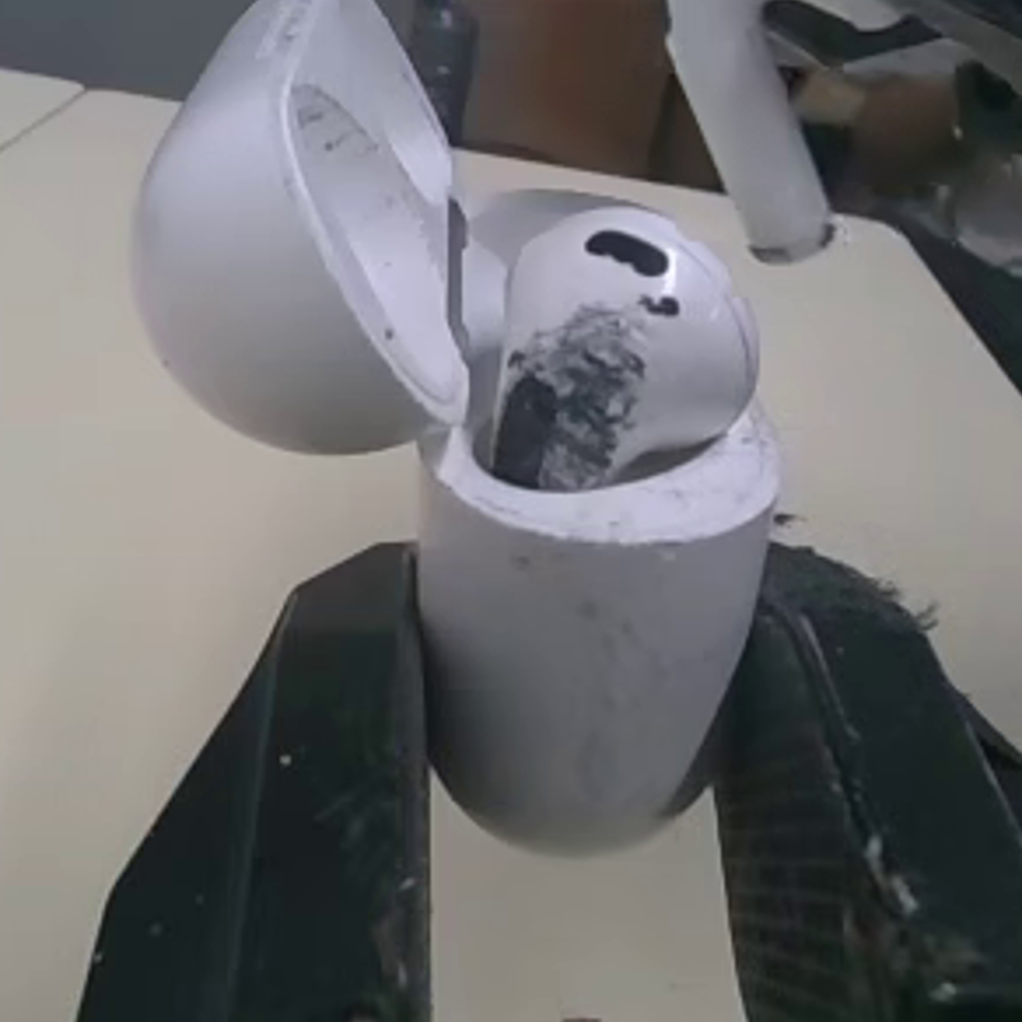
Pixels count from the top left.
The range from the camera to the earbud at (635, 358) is 7 cm.
